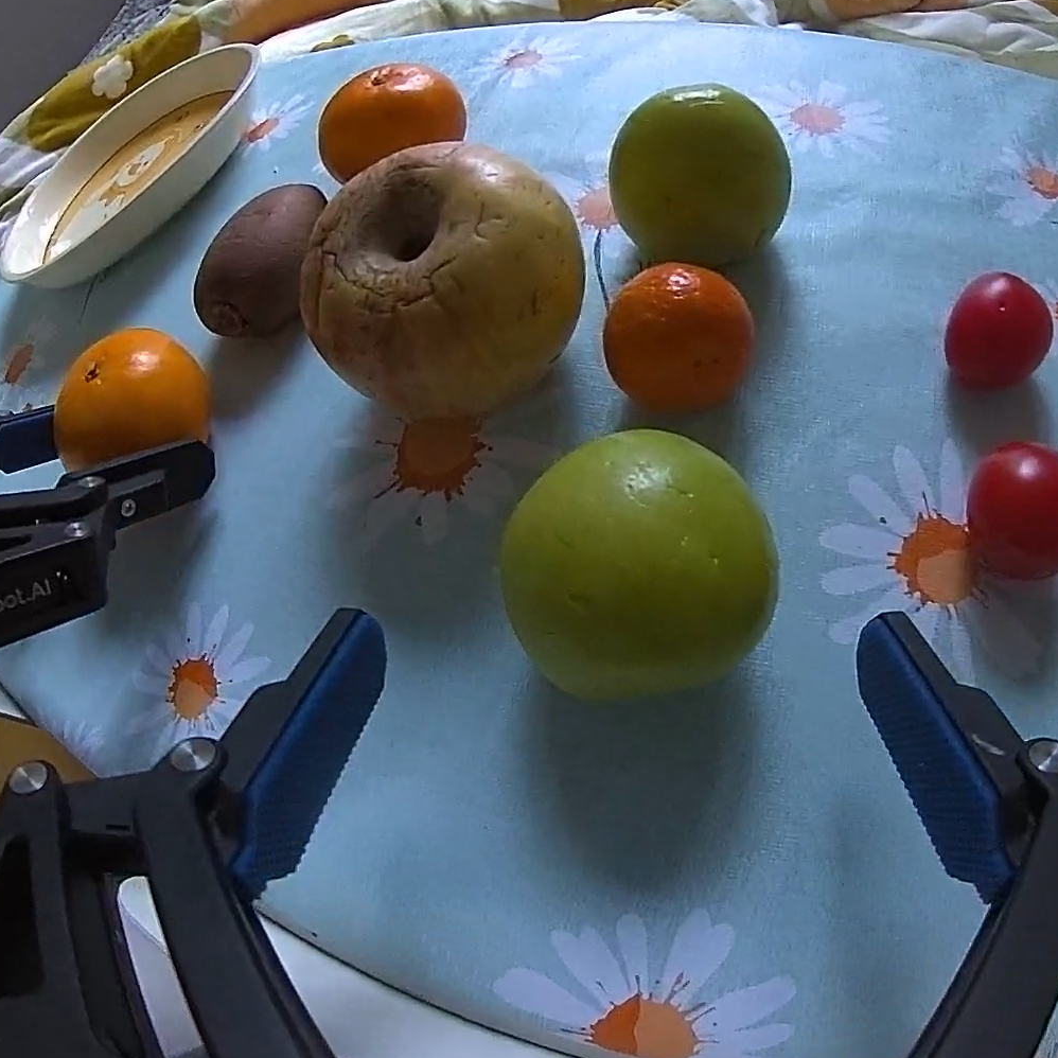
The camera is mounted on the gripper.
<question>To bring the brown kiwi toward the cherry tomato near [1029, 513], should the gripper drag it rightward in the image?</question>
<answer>yes</answer>
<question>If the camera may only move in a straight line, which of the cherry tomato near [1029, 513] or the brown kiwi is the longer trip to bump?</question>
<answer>the brown kiwi</answer>
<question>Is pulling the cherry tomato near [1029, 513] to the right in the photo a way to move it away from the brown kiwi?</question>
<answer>yes</answer>
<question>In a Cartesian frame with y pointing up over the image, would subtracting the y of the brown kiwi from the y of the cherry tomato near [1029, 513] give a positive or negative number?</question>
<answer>negative</answer>
